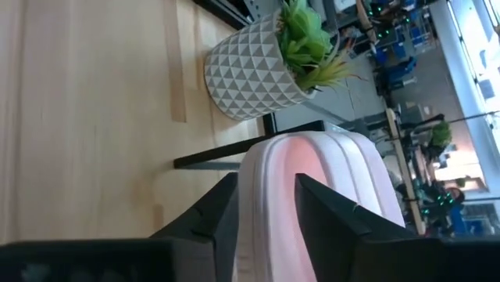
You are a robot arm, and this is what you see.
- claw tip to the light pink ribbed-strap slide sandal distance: 6.1 centimetres
